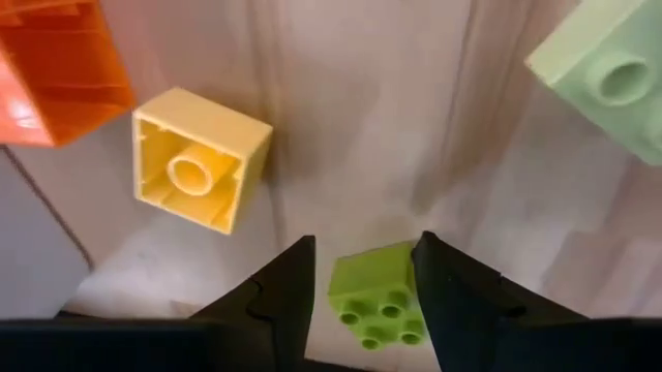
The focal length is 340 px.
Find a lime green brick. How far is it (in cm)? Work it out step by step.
Pixel: (378, 300)
Edge pixels: (369, 250), (381, 350)
Apparent size = √((381 - 369)² + (350 - 250)²) = 101 px
True size ≈ 3.7 cm
Depth = focal length · true size / apparent size = 340 · 3.7 / 101 = 12.5 cm
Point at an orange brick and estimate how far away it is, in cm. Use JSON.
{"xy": [57, 67], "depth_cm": 8.5}
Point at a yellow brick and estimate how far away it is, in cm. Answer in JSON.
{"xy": [199, 160], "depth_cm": 9.2}
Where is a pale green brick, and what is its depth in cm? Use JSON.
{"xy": [610, 76], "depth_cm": 6.2}
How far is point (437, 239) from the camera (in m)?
0.10
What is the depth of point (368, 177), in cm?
11.2
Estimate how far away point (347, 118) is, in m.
0.10
